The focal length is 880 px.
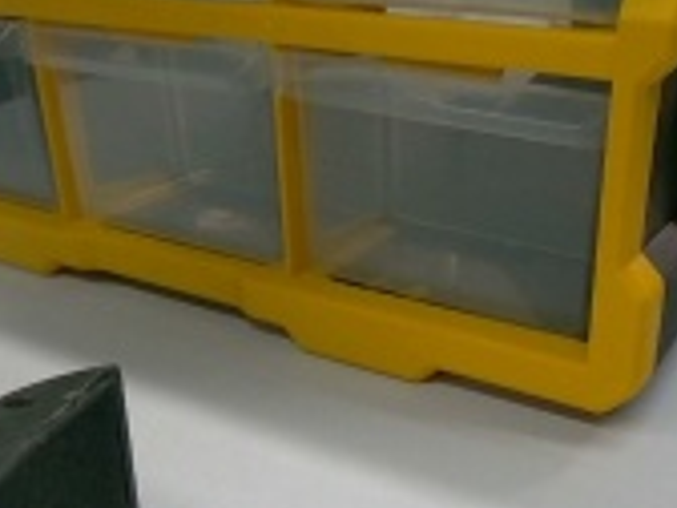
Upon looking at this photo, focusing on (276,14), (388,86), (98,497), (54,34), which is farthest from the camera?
(54,34)

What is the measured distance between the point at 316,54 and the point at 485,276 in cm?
8.9

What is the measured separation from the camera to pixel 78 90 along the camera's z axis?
0.37 m

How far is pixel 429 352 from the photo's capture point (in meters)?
0.29

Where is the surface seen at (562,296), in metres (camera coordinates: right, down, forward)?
(0.071, 0.013, 0.272)

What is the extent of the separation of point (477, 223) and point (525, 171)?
2.6 cm

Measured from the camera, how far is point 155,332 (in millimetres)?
350

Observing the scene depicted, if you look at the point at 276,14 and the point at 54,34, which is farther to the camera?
the point at 54,34

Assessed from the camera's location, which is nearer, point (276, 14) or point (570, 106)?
point (570, 106)

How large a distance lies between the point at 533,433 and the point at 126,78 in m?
0.19

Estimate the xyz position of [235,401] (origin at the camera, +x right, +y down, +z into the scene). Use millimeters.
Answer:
(-33, 50, 299)

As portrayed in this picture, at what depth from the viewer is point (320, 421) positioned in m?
0.28

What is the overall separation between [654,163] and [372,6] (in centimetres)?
9.9

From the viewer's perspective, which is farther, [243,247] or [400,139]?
[243,247]

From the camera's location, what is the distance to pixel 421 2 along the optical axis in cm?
27.0

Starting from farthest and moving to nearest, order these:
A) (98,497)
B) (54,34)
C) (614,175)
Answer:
1. (54,34)
2. (614,175)
3. (98,497)

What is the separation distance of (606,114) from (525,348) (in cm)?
7.7

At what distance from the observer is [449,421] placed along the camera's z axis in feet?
0.91

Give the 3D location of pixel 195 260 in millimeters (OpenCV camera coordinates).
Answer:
(-54, 3, 355)

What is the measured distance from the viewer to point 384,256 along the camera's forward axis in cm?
31.1

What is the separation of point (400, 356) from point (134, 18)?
0.501 ft

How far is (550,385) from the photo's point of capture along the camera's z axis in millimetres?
267

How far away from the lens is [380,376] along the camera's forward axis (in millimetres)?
308
